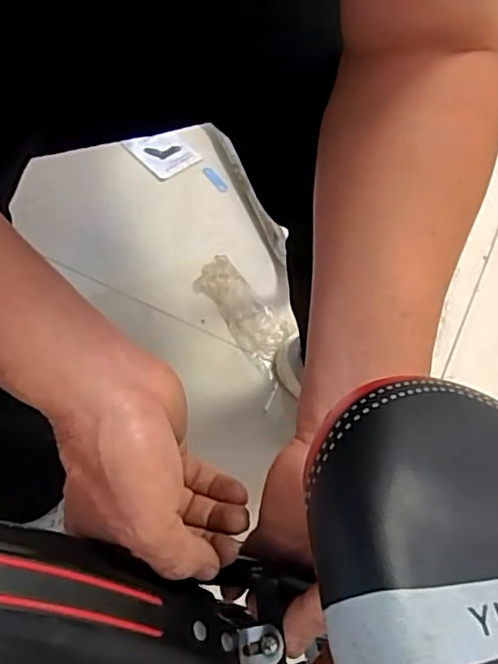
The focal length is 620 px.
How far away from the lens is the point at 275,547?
0.36 meters

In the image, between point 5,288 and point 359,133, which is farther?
point 359,133

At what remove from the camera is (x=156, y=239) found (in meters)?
1.03

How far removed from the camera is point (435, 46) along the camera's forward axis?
1.091ft

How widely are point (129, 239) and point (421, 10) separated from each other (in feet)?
2.42

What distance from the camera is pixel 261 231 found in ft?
3.42

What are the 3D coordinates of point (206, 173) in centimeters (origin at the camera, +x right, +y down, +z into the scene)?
(-7.5, -28.0, 110.2)

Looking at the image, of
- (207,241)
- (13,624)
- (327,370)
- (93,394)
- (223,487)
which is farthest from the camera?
(207,241)

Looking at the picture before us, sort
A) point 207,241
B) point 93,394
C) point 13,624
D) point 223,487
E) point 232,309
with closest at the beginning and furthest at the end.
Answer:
point 13,624, point 93,394, point 223,487, point 232,309, point 207,241

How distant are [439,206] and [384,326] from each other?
0.243 ft

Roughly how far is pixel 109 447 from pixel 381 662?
169 mm

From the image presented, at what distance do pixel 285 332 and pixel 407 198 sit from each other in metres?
0.58

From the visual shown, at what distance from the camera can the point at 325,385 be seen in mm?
334

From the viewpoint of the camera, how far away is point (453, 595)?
6.21 inches

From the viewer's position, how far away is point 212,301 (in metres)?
0.96

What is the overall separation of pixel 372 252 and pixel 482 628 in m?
0.22

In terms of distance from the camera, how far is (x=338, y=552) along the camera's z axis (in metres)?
0.17

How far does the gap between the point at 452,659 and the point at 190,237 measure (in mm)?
935

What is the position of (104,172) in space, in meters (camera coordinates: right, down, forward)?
(-0.248, -0.273, 1.071)

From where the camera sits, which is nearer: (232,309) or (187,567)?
(187,567)

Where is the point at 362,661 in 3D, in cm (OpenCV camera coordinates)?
(2.8, 8.2, 15.1)

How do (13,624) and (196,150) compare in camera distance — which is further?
(196,150)

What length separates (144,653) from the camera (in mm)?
280
